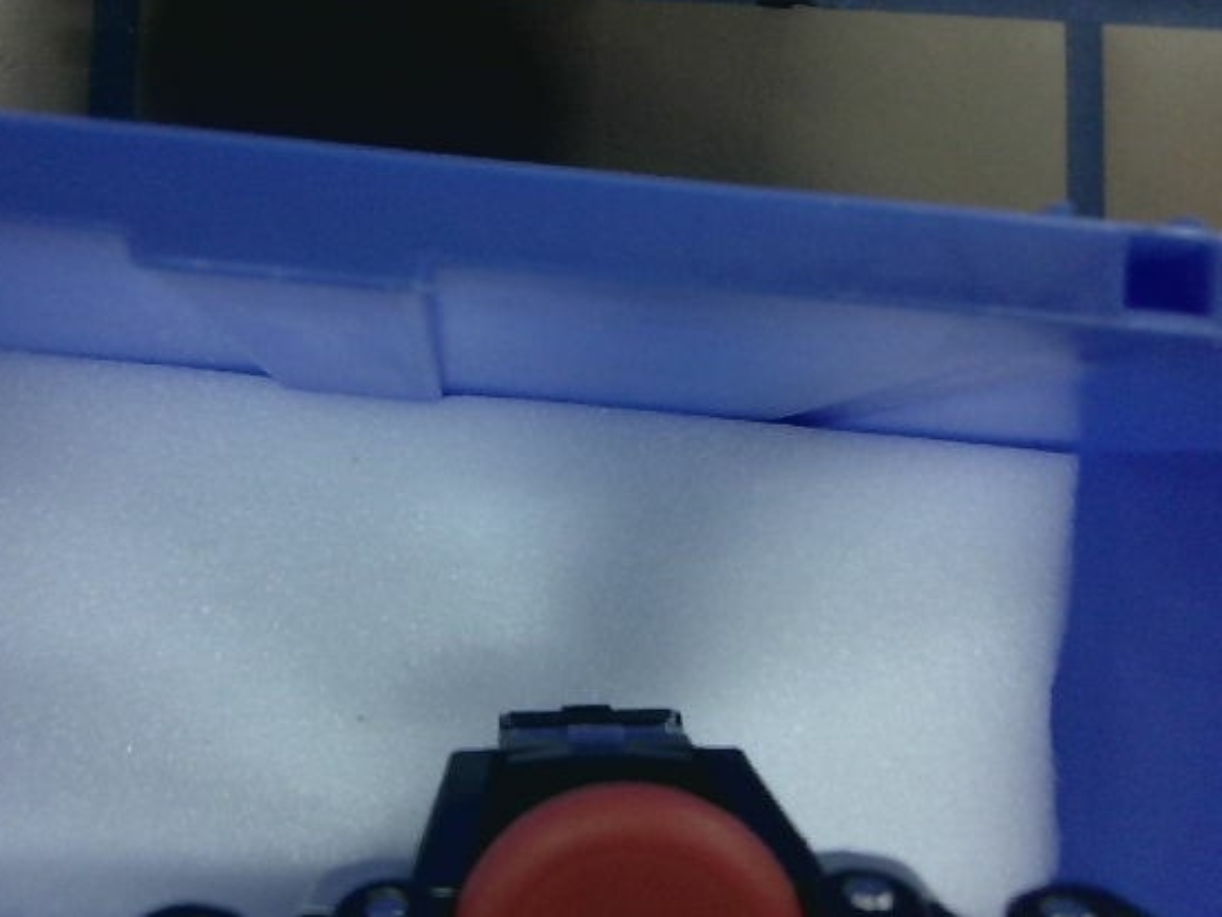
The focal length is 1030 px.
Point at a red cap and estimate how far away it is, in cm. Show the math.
Pixel: (619, 876)
Edges: (471, 876), (785, 876)
Size in the image = 785 - 471 = 314 px
Physical size ≈ 3.4 cm
Distance from the camera = focal length * physical size / size in the image = 1030 * 3.4 / 314 = 11.2 cm
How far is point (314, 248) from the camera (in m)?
0.105
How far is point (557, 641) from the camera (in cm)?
22.0
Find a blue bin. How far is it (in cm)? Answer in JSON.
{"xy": [325, 268], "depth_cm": 10.6}
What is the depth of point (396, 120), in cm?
24.4
